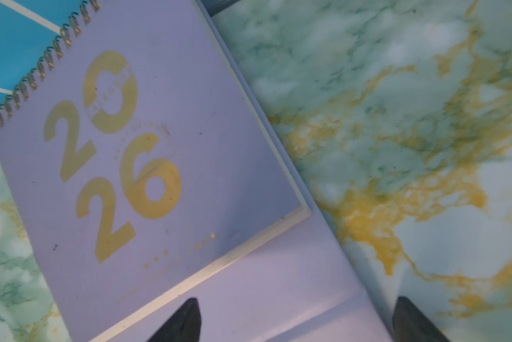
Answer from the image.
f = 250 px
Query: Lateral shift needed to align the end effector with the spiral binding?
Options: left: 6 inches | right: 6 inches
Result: left: 6 inches
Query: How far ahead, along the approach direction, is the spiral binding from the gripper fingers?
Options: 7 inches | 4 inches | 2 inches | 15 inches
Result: 4 inches
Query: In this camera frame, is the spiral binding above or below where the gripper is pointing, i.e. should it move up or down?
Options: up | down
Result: up
